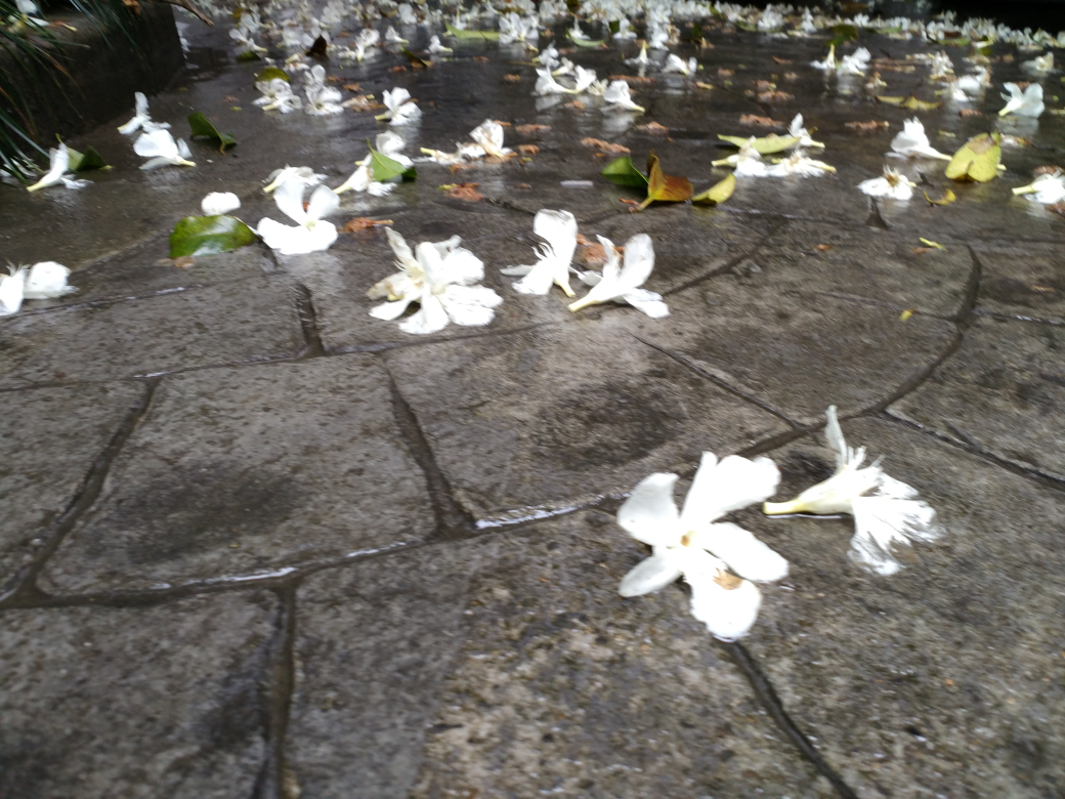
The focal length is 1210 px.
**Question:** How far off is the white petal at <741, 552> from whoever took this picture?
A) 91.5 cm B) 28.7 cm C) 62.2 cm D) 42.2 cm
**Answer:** B

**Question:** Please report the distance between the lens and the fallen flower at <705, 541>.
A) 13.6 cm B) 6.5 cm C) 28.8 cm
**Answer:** C

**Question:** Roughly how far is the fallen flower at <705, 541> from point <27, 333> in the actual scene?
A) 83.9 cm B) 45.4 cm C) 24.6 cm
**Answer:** C

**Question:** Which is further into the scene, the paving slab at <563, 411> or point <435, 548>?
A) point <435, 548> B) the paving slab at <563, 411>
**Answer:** B

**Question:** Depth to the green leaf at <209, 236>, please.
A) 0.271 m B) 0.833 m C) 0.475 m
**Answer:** C

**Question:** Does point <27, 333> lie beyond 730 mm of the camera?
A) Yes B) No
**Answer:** B

